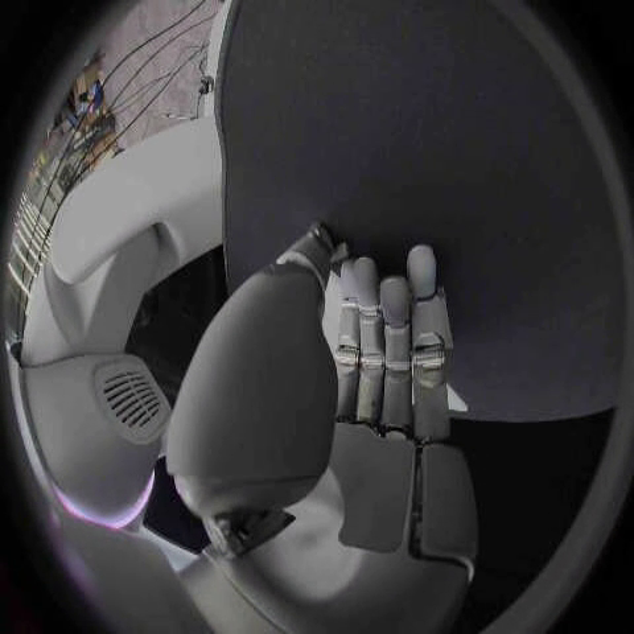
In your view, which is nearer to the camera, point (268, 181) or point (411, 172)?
point (411, 172)

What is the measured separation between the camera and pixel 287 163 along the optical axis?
91 millimetres

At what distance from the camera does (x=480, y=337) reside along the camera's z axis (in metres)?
0.125

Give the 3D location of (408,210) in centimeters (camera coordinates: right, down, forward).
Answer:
(4.8, -4.7, 8.4)

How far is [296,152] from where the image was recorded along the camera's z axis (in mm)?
84

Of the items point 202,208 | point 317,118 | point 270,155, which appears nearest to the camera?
point 317,118

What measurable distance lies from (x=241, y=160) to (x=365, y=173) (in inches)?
3.31

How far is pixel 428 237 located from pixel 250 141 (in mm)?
117

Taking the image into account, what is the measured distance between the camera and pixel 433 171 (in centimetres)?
6.2

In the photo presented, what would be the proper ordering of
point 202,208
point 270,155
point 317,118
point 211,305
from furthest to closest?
point 211,305 > point 202,208 > point 270,155 > point 317,118

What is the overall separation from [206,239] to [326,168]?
329 millimetres

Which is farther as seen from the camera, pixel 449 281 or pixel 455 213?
pixel 449 281

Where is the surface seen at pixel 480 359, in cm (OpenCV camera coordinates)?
(17.5, 3.6, 14.8)

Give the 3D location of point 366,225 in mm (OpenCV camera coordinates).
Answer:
(29, -46, 104)

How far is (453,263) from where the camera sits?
92mm

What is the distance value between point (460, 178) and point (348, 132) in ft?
0.182

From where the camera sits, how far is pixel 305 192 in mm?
103

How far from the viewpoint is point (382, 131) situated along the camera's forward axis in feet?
0.198

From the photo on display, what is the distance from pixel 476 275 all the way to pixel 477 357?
10.6 cm

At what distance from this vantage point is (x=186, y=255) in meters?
0.301

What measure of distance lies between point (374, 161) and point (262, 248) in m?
0.127

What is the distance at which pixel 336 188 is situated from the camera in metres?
0.093

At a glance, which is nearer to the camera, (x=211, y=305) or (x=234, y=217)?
(x=234, y=217)
